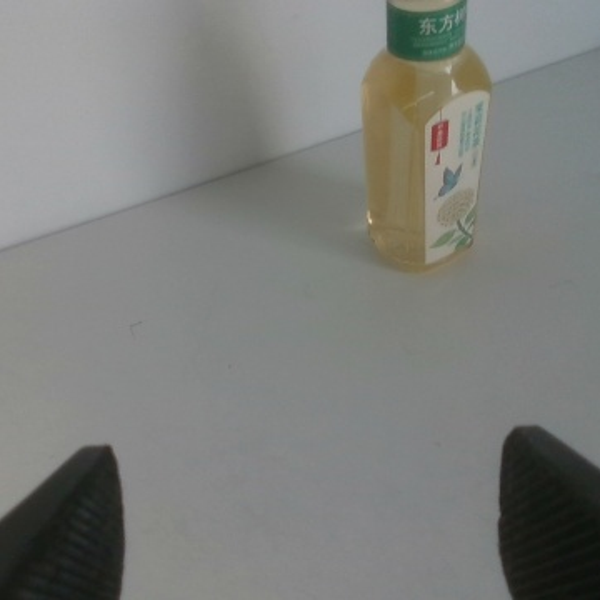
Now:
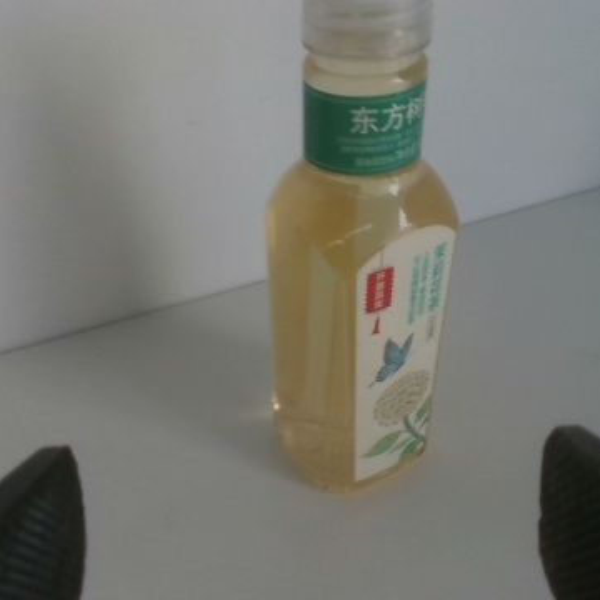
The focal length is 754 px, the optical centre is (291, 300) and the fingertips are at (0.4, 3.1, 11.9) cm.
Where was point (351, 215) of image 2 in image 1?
[420, 87]
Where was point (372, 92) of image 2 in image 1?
[432, 8]
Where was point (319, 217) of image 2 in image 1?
[398, 89]
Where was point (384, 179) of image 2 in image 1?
[441, 62]
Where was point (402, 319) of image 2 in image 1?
[455, 154]
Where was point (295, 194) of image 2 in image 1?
[381, 74]
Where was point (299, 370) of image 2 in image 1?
[384, 195]
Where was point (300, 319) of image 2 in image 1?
[387, 158]
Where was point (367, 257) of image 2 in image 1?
[431, 114]
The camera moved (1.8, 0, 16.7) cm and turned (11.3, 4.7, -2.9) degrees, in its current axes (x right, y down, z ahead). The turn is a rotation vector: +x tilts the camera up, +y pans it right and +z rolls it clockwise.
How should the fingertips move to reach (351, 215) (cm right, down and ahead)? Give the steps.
Match in image 1: (420, 87)
Lens distortion: small, but there's too little parallax to triangulate reliably
Depth by eye ≈ 25.6 cm
Right of the camera = (x - centre x) × depth / focal length = (351 - 291) × 25.6 / 754 = 2.0 cm
Down from the camera = (y - centre y) × depth / focal length = (215 - 300) × 25.6 / 754 = -2.9 cm
Offset = (right, down, depth) - fingertips = (2.0, -2.9, 25.6) - (0.4, 3.1, 11.9) = (1.6, -6.0, 13.7) cm
If I closed now, would that point be between the fingertips? no
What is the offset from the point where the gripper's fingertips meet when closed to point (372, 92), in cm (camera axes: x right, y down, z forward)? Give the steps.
Match in image 1: (432, 8)
Lens distortion: small
Without the rotation = (432, 8) rotated by (-11.3, -4.7, 2.9) degrees = (373, 177)
Shift in y = 177 - 92 = 85 px
Pixels from centre = 177 - 300 = -123 px
Depth = (focal length × move down - pixels from centre × move ahead) / shift = (754 × 0 - (-123) × 16.7) / 85 = (0 - (-2054.1)) / 85 = 2054.1 / 85 = 24.2 cm
Right of the camera = (x - centre x) × depth / focal length = (372 - 291) × 24.2 / 754 = 2.6 cm
Down from the camera = (y - centre y) × depth / focal length = (92 - 300) × 24.2 / 754 = -6.7 cm
Offset = (right, down, depth) - fingertips = (2.6, -6.7, 24.2) - (0.4, 3.1, 11.9) = (2.2, -9.8, 12.3) cm
If I closed now, would that point be between the fingertips? no
